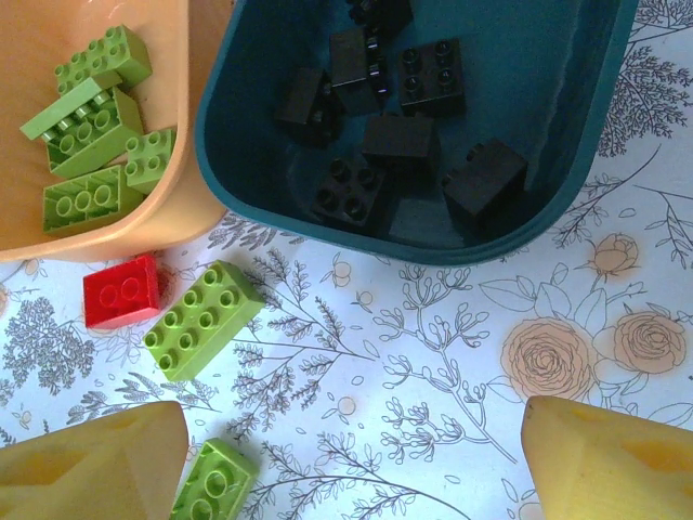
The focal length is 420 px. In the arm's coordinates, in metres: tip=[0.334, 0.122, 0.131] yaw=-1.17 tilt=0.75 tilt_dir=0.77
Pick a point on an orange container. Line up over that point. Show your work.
Orange container: pixel (41, 31)
Where the gripper would land: (431, 392)
Gap right in the image: about -0.256 m
Gap up in the image: about 0.250 m
Image right, in the arm's axes = (cos(yaw), sin(yaw)) = (cos(-1.17), sin(-1.17)) = (0.390, -0.921)
Image up, in the arm's axes = (-sin(yaw), cos(yaw)) = (0.921, 0.390)
Move = gap right * image right + gap up * image up = -0.256 * (0.390, -0.921) + 0.250 * (0.921, 0.390) = (0.130, 0.333) m
Target = tip + move = (0.334, 0.122) + (0.130, 0.333) = (0.464, 0.455) m
Distance to move = sqrt(0.130^2 + 0.333^2) = 0.357 m
Already lined up (within 0.02 m)? 0.357 >= 0.02, so no
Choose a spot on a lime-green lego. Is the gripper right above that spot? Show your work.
Lime-green lego: pixel (222, 300)
Where the gripper would land: (431, 392)
Gap right in the image: about -0.102 m
Gap up in the image: about 0.047 m
Image right, in the arm's axes = (cos(yaw), sin(yaw)) = (cos(-1.17), sin(-1.17)) = (0.390, -0.921)
Image up, in the arm's axes = (-sin(yaw), cos(yaw)) = (0.921, 0.390)
Move = gap right * image right + gap up * image up = -0.102 * (0.390, -0.921) + 0.047 * (0.921, 0.390) = (0.004, 0.112) m
Target = tip + move = (0.334, 0.122) + (0.004, 0.112) = (0.338, 0.234) m
Distance to move = sqrt(0.004^2 + 0.112^2) = 0.112 m
Lined up (within 0.02 m)? 0.112 >= 0.02, so no
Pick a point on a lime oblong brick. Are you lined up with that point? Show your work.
Lime oblong brick: pixel (88, 203)
Where the gripper would land: (431, 392)
Gap right in the image: about -0.207 m
Gap up in the image: about 0.117 m
Image right, in the arm's axes = (cos(yaw), sin(yaw)) = (cos(-1.17), sin(-1.17)) = (0.390, -0.921)
Image up, in the arm's axes = (-sin(yaw), cos(yaw)) = (0.921, 0.390)
Move = gap right * image right + gap up * image up = -0.207 * (0.390, -0.921) + 0.117 * (0.921, 0.390) = (0.027, 0.236) m
Target = tip + move = (0.334, 0.122) + (0.027, 0.236) = (0.361, 0.358) m
Distance to move = sqrt(0.027^2 + 0.236^2) = 0.238 m
Lined up (within 0.02 m)? 0.238 >= 0.02, so no
